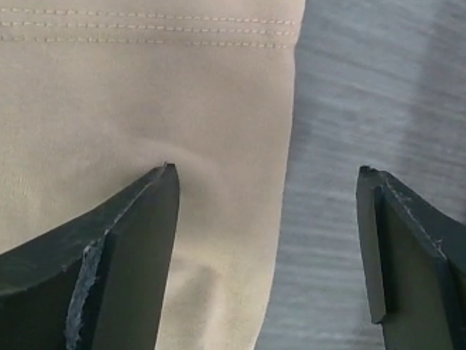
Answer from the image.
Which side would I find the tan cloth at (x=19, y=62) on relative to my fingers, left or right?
left
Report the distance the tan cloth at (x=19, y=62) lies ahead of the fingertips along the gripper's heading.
~0.5 inches
